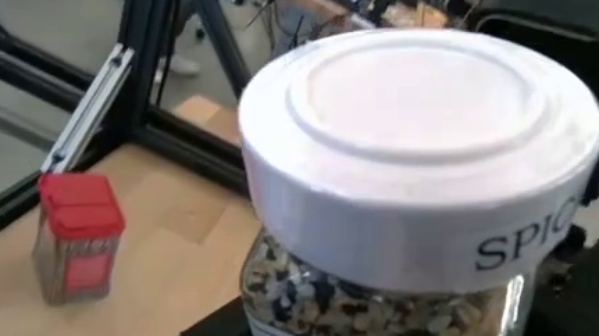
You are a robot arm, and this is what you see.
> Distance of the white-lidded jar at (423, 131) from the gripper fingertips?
The distance separating the white-lidded jar at (423, 131) from the fingertips is 62 mm.
